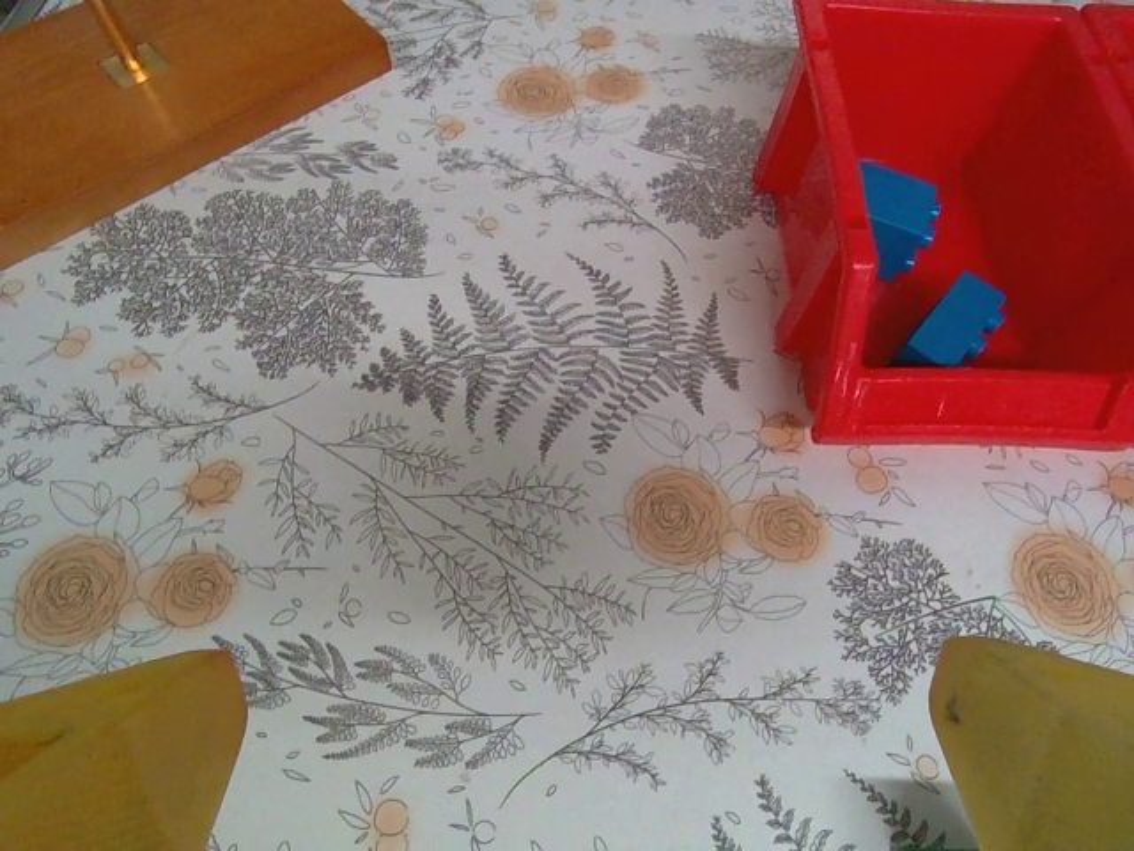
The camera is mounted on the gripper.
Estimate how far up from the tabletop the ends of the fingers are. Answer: 150mm
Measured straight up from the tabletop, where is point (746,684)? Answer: 0mm
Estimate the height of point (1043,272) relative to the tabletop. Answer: 27mm
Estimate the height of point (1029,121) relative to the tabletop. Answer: 48mm
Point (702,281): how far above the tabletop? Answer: 0mm
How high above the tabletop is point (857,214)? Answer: 79mm
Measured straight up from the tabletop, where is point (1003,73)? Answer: 55mm
